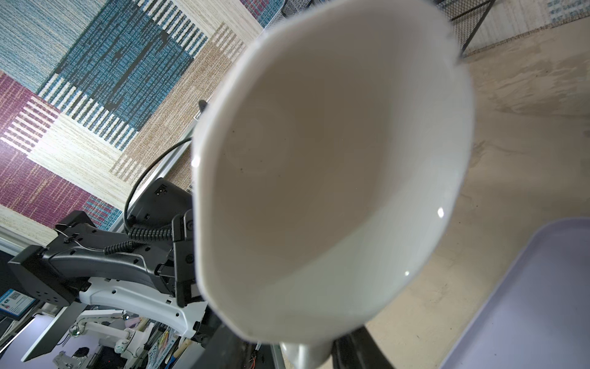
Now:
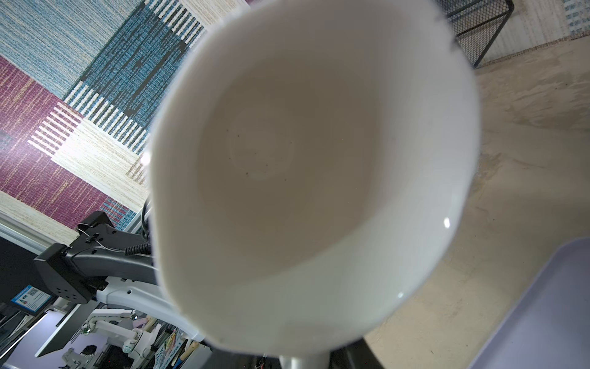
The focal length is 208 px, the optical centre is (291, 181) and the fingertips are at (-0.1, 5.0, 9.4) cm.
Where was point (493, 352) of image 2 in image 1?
[474, 335]
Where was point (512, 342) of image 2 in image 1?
[492, 324]
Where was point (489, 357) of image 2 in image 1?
[470, 339]
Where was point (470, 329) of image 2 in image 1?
[454, 312]
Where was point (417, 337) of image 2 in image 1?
[404, 323]
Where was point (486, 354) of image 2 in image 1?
[468, 336]
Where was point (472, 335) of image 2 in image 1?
[455, 318]
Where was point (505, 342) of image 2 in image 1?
[485, 325]
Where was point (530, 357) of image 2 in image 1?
[508, 338]
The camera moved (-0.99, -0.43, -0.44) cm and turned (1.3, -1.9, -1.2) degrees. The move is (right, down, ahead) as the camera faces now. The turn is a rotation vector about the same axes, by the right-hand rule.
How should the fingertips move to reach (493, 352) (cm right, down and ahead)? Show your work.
In image 1: (474, 335)
Lens distortion: small
Without the rotation = (474, 335) rotated by (-1.3, 1.9, 1.2) degrees = (487, 351)
Disparity in x = 487 - 493 = -6 px, too small to triangulate
Depth by eye ≈ 20.5 cm
Right of the camera ≈ 20.0 cm
Down from the camera ≈ 15.8 cm
Offset = (right, down, depth) - fingertips = (20.0, 15.8, 20.5) - (-0.1, 5.0, 9.4) = (20.1, 10.8, 11.1) cm
If I closed now, would that point be between the fingertips? no
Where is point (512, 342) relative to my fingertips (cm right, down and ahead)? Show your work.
In image 1: (492, 324)
Lens distortion: small
Without the rotation = (492, 324) rotated by (-1.3, 1.9, 1.2) degrees = (506, 341)
Disparity in x = 506 - 512 = -6 px, too small to triangulate
Depth by eye ≈ 20.1 cm
Right of the camera ≈ 21.4 cm
Down from the camera ≈ 14.5 cm
Offset = (right, down, depth) - fingertips = (21.4, 14.5, 20.1) - (-0.1, 5.0, 9.4) = (21.5, 9.5, 10.7) cm
If I closed now, would that point be between the fingertips? no
